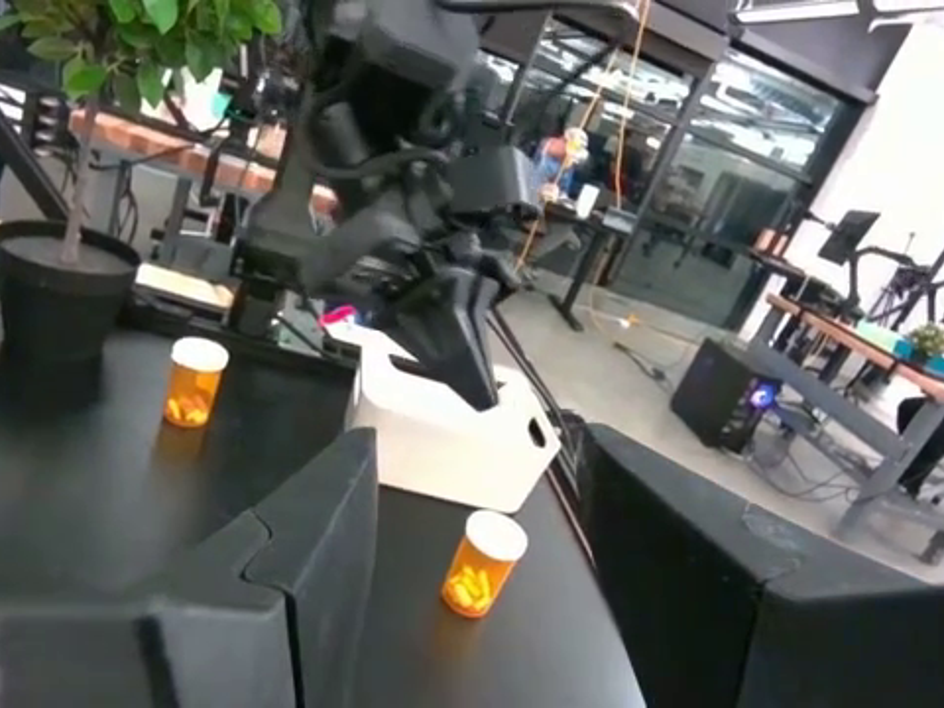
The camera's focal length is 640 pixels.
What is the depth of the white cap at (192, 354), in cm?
53.5
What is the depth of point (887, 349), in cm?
308.1
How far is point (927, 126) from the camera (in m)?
4.335
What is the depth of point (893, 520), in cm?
331.9
